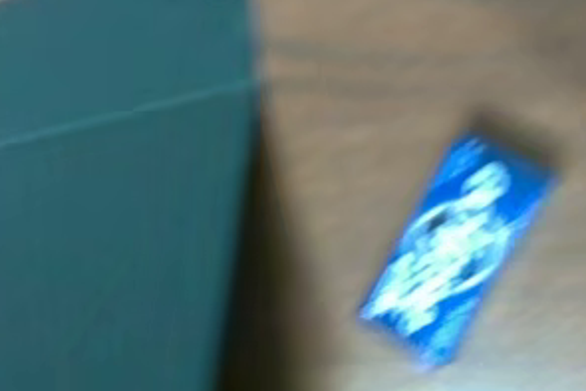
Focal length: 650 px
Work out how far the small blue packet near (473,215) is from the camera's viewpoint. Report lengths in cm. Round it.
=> The small blue packet near (473,215) has a depth from the camera of 23 cm.
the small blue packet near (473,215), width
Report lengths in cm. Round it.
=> Side to side, the width of the small blue packet near (473,215) is about 4 cm.
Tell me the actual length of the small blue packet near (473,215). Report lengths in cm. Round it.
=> Physically, the small blue packet near (473,215) is about 8 cm in length.
